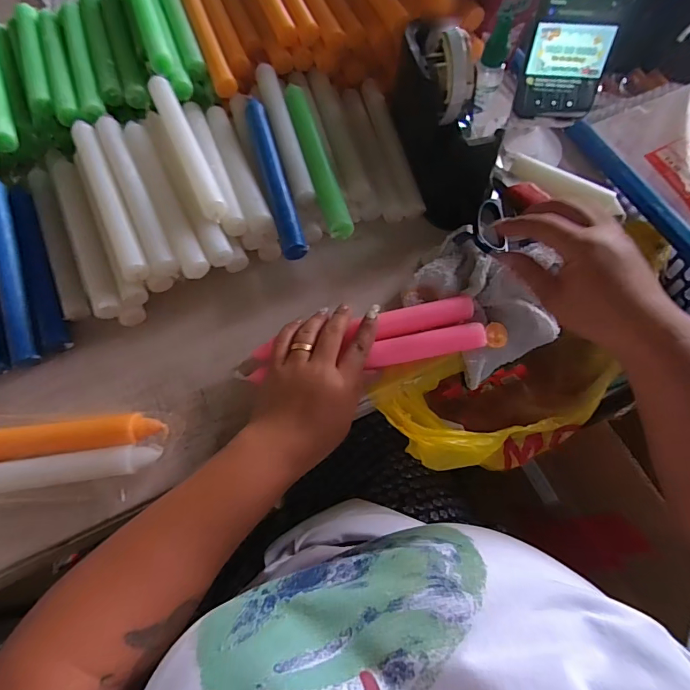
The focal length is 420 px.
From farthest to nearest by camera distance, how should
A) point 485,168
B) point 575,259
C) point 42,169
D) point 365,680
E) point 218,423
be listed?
point 42,169
point 485,168
point 218,423
point 575,259
point 365,680

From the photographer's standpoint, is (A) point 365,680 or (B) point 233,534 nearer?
(A) point 365,680

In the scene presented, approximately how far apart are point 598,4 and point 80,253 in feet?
1.677

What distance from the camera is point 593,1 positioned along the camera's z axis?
36.4 cm

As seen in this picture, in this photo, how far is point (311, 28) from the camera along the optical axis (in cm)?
45.4

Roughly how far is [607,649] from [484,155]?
374 mm

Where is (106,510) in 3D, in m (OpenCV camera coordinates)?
(-0.192, 0.133, 0.337)

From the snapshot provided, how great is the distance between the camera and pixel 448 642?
200mm

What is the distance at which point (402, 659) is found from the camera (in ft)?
0.653

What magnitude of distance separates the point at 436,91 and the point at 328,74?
0.550 feet

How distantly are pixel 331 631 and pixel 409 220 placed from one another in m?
0.370

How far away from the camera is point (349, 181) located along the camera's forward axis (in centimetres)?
42.5

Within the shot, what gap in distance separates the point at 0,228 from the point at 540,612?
20.61 inches

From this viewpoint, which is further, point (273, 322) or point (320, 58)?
point (320, 58)

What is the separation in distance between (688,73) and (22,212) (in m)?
1.005

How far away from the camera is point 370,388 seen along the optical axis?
0.376 metres

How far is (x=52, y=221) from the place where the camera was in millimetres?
408

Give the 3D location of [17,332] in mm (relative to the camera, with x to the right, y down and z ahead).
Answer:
(-286, -11, 366)

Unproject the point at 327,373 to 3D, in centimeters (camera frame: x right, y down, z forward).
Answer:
(-1.3, 2.2, 32.3)

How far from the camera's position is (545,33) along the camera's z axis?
38.1 centimetres

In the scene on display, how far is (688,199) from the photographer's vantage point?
49.8 cm

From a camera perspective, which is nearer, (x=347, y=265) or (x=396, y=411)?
(x=396, y=411)

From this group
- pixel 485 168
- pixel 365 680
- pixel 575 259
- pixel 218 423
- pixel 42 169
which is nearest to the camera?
pixel 365 680
